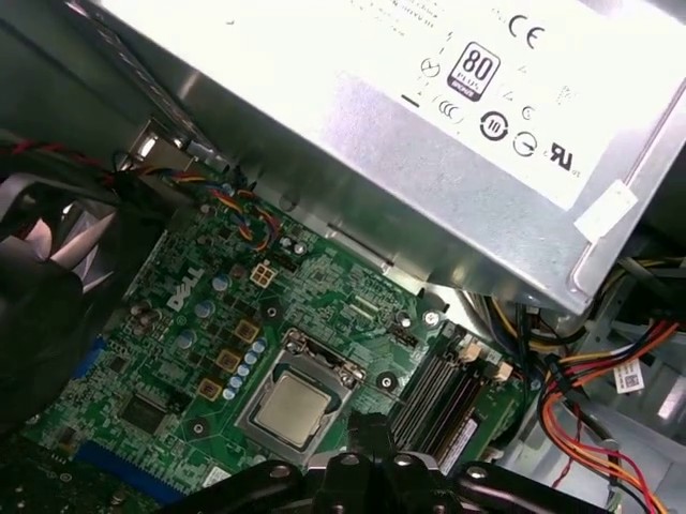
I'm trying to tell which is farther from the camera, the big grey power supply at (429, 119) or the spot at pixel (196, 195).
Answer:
spot at pixel (196, 195)
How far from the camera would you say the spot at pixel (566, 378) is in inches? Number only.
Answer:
8.1
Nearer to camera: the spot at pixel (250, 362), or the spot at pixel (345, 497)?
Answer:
spot at pixel (345, 497)
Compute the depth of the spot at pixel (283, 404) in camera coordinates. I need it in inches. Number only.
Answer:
9.0
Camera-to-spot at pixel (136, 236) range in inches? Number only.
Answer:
6.5
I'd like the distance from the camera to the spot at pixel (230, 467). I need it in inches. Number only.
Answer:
9.2
